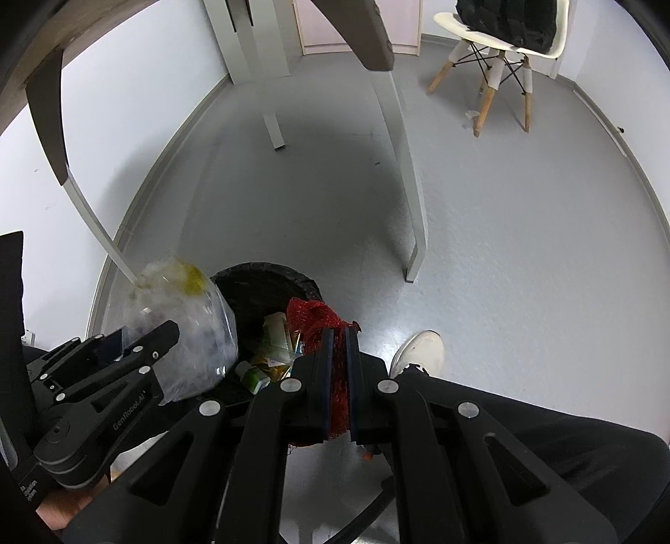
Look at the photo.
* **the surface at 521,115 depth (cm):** 89.6
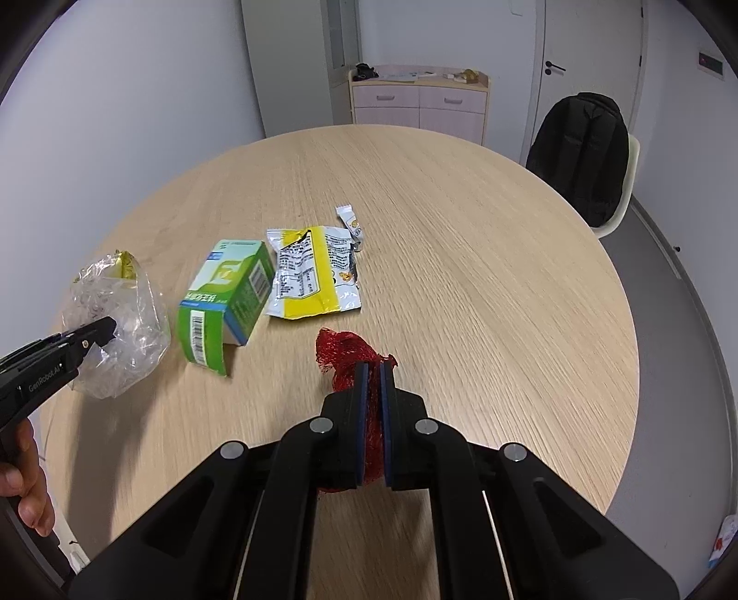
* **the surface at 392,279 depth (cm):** 23.9
